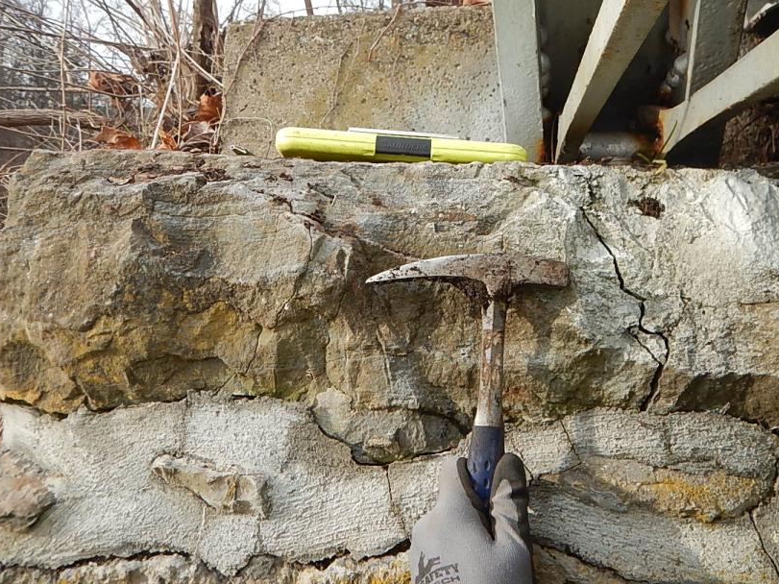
Report the point-to-point distance between point (15, 337) and the rock hammer near (493, 304).
A: 17.5 inches
B: 4.4 inches
C: 34.9 inches
D: 8.8 inches
-> A
depth of point (115, 321)
A: 59.8 inches
B: 28.9 inches
-> B
Tell me how far it is between point (126, 316) and point (433, 451).
A: 2.7 inches
B: 5.7 inches
C: 12.2 inches
-> C
Let me know the depth of point (15, 337).
A: 63.5 inches
B: 137.0 inches
C: 295.6 inches
D: 29.4 inches
-> D
How far off is the rock hammer from whoever took this picture?
A: 61.2 inches
B: 28.2 inches
-> B
From the viewpoint of this shot, is point (433, 451) under 10 inches away?
A: No
B: Yes
-> A
Could you estimate how far point (126, 316) is from the camera?
A: 82.6 inches
B: 28.9 inches
C: 139.5 inches
D: 48.9 inches
-> B
